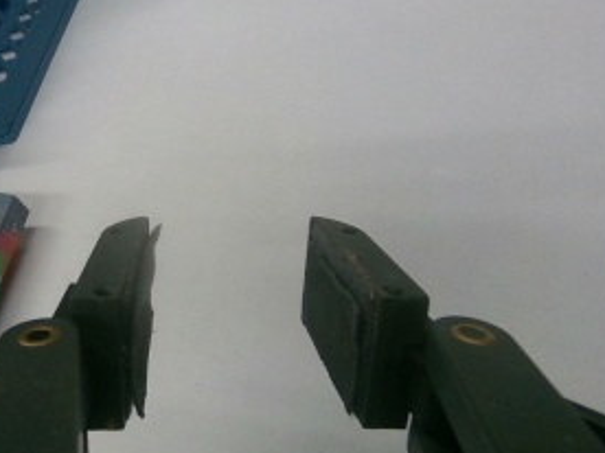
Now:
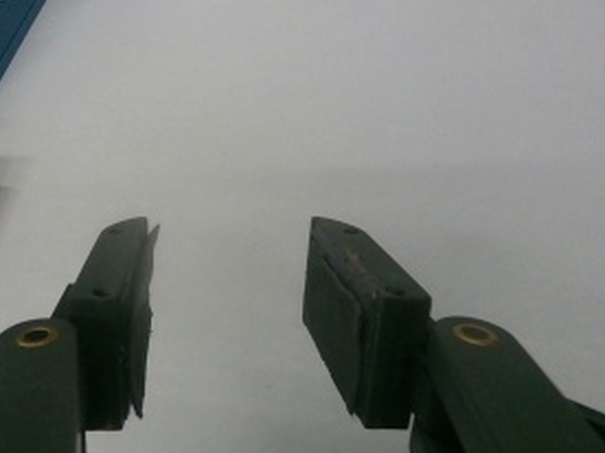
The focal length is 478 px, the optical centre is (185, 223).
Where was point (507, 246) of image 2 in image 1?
[568, 308]
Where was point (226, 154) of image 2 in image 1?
[265, 196]
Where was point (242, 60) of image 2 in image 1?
[275, 89]
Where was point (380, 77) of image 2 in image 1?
[423, 111]
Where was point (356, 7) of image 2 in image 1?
[394, 28]
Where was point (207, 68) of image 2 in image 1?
[239, 98]
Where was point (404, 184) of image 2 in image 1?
[454, 234]
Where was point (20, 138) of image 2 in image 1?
[55, 174]
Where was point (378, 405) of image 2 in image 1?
on the gripper
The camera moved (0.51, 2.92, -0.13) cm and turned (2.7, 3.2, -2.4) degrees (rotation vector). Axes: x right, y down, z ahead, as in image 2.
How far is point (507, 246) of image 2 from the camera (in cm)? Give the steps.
Match in image 1: (568, 308)
Lens distortion: small
Corrected for the turn = (568, 308) rotated by (-2.7, -3.2, 2.4) degrees = (525, 342)
Disparity in y = 342 - 246 = 96 px
Pixels from centre = 342 - 223 = 119 px
Depth = (focal length · move down - pixels from centre · move ahead) / disparity = (478 · 2.92 - 119 · (-0.13)) / 96 = (1395.76 - (-15.47)) / 96 = 1411.23 / 96 = 14.7 cm
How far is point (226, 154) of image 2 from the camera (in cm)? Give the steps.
Match in image 1: (265, 196)
Lens distortion: small
Corrected for the turn = (265, 196) rotated by (-2.7, -3.2, 2.4) degrees = (238, 221)
Disparity in y = 221 - 154 = 67 px
Pixels from centre = 221 - 223 = -2 px
Depth = (focal length · move down - pixels from centre · move ahead) / disparity = (478 · 2.92 - (-2) · (-0.13)) / 67 = (1395.76 - 0.26) / 67 = 1395.5 / 67 = 20.8 cm
